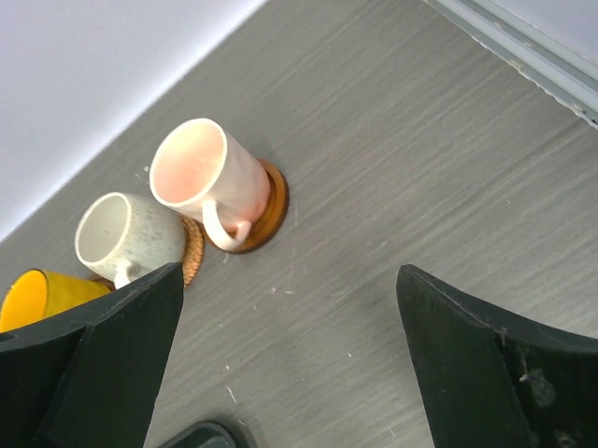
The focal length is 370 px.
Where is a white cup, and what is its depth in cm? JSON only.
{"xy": [222, 170], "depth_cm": 30.6}
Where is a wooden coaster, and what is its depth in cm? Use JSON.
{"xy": [266, 226], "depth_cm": 36.9}
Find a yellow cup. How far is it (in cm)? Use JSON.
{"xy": [40, 294], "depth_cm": 40.4}
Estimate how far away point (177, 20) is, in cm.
50.0
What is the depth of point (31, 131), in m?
0.528
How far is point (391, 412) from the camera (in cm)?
27.7
